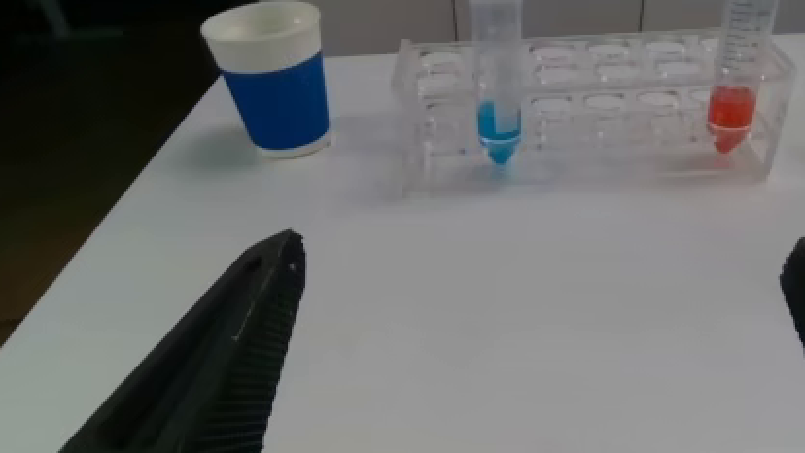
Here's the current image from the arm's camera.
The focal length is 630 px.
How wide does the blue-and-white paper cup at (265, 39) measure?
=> About 6 cm across.
